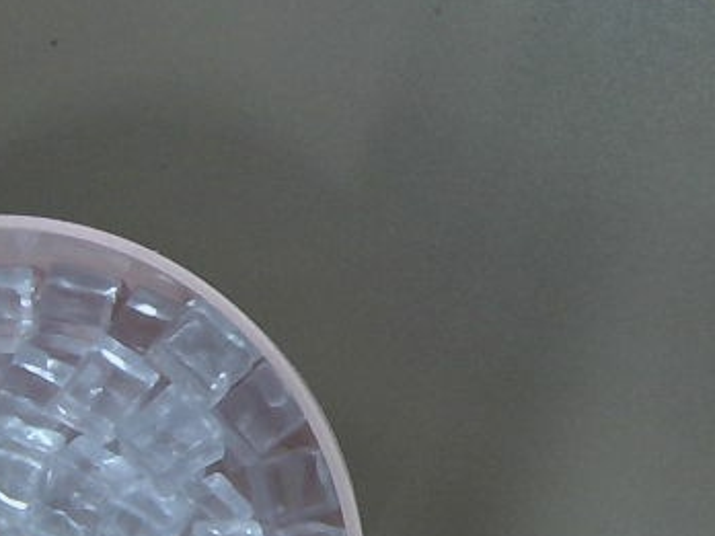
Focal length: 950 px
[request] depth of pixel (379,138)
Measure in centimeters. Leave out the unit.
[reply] 34.4
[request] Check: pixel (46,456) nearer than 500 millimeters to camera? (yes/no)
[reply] Yes
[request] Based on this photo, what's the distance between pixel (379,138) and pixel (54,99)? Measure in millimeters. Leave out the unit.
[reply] 123
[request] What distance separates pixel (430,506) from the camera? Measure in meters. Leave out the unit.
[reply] 0.333
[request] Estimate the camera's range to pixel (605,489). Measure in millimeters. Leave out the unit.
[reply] 323
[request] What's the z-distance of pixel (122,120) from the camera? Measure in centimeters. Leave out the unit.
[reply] 36.1
